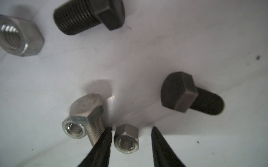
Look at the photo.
<question>Lateral offset, tool tip to the silver screw near (88,115)?
A) right 0.031 meters
B) left 0.031 meters</question>
<answer>B)</answer>
<question>How far does the small silver nut near (125,139) sit from the gripper fingertips, in m?</question>
<answer>0.012 meters</answer>
